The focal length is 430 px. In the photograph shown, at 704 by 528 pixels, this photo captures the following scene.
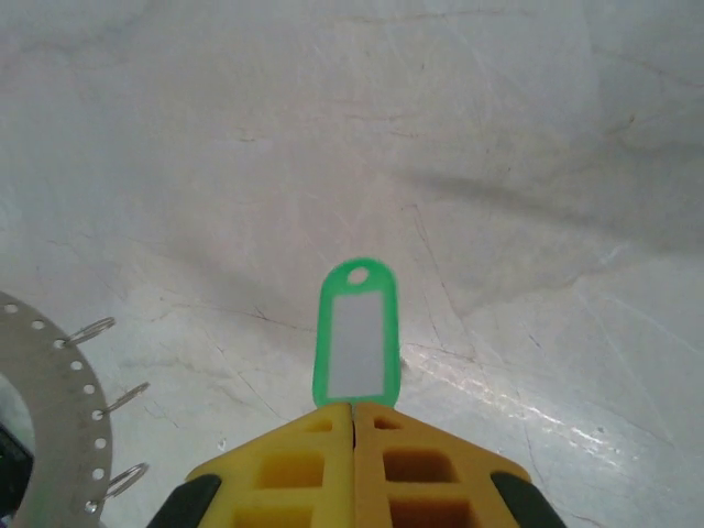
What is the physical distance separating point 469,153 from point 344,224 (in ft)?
0.177

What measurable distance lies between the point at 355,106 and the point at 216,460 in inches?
4.97

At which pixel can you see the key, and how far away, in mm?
[354,342], 107 mm

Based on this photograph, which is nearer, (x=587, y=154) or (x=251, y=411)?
(x=587, y=154)

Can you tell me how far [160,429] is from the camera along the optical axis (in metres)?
0.273

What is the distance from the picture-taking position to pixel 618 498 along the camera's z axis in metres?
0.139

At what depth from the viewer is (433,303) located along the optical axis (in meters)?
0.157

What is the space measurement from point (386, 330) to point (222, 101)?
0.134 metres

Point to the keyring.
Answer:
(61,385)

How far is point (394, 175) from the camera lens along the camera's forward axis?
15.4 cm

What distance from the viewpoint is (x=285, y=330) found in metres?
0.197

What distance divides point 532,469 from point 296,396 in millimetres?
104

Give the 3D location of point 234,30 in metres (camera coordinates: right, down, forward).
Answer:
(-0.046, -0.096, 0.175)

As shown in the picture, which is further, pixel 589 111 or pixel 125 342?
pixel 125 342

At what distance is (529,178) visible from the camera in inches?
5.17

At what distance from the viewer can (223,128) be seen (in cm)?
18.9

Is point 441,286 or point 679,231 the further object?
point 441,286

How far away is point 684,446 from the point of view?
0.413 ft

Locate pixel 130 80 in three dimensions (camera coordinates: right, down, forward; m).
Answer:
(-0.108, -0.092, 0.215)
